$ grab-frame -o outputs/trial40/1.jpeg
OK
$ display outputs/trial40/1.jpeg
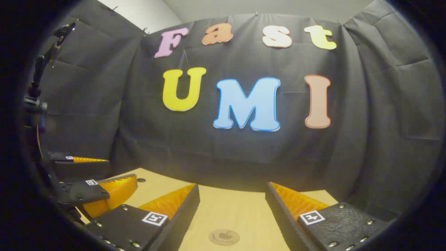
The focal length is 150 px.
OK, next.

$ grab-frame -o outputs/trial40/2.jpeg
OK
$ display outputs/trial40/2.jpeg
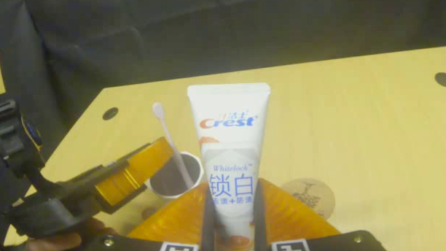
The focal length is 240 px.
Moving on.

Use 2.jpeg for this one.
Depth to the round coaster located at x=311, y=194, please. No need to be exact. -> about 12 inches
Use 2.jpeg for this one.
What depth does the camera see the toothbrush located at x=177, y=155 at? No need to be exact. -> about 11 inches
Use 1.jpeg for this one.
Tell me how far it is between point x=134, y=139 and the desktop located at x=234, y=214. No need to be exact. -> about 33 inches
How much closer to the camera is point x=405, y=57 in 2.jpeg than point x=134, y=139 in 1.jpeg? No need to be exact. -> 17 inches
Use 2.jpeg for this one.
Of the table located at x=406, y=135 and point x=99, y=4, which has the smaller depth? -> the table located at x=406, y=135
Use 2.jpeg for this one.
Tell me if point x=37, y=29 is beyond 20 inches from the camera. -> yes
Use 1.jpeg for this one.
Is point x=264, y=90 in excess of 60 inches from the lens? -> no
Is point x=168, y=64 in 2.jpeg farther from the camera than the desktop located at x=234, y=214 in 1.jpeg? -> yes
